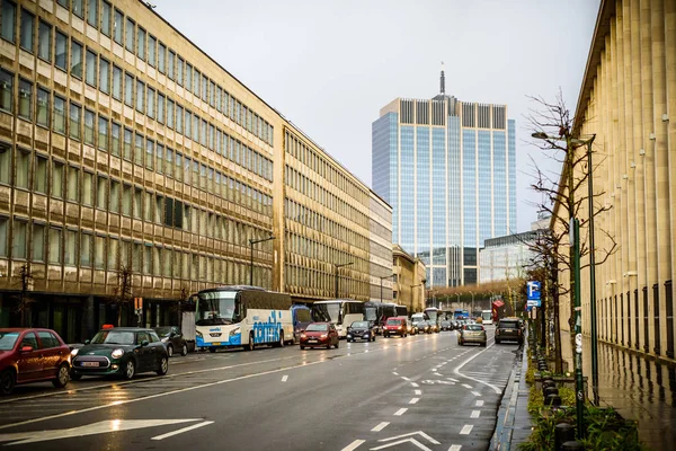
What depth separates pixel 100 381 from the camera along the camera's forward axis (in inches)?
990

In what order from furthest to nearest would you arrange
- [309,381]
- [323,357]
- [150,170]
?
1. [150,170]
2. [323,357]
3. [309,381]

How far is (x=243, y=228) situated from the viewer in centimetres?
7706

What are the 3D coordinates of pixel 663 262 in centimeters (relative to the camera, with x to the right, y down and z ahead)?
(1377, 155, 3712)

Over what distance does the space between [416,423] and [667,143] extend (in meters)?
25.9

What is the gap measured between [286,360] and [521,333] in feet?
106

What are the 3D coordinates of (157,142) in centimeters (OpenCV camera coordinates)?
(-1214, -556, 5884)

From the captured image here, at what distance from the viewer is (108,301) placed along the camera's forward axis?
164ft

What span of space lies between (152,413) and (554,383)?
819 centimetres

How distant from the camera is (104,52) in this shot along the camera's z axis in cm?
5134

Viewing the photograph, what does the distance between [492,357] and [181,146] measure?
3029cm

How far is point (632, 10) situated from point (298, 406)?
33787 mm

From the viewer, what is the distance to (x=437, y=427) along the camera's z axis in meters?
14.4

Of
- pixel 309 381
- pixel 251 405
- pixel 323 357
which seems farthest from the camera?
pixel 323 357

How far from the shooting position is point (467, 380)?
86.1 ft

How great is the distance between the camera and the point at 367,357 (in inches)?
1560

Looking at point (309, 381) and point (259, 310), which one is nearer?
point (309, 381)

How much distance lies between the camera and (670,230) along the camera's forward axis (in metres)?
37.0

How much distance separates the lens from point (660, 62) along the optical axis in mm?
37125

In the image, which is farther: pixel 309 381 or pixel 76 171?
pixel 76 171

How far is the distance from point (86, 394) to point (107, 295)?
3062 centimetres

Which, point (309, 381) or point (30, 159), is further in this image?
point (30, 159)

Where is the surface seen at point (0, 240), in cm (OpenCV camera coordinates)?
(-1561, 70, 4053)
